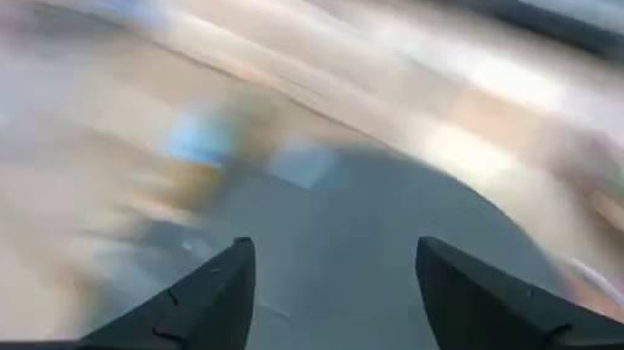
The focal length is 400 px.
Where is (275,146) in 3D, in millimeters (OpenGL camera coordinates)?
(-30, 23, -328)

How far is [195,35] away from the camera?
1.251 ft

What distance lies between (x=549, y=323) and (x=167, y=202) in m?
0.310

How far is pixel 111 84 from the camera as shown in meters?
0.380

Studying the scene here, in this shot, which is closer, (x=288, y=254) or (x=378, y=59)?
(x=288, y=254)

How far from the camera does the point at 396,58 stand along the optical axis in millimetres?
336

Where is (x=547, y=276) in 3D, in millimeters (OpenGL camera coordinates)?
(154, -67, -260)

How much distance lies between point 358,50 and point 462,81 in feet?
0.293

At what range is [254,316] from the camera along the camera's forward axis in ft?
0.939

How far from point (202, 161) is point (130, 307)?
0.127 m

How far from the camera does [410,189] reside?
0.296m

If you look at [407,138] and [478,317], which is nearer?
[478,317]

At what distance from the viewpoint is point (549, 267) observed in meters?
0.262

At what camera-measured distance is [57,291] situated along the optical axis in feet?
1.049

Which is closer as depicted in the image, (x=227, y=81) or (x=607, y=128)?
(x=607, y=128)

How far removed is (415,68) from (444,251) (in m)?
0.264

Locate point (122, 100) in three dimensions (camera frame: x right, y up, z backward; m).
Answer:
(-0.177, 0.069, -0.372)

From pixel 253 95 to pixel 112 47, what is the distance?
163 mm

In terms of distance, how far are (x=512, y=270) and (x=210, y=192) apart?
222mm

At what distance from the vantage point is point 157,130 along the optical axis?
0.354m

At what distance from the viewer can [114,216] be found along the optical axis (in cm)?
33.3

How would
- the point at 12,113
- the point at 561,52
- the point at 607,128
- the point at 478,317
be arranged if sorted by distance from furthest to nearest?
the point at 12,113, the point at 561,52, the point at 607,128, the point at 478,317

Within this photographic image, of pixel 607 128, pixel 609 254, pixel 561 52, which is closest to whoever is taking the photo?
pixel 609 254
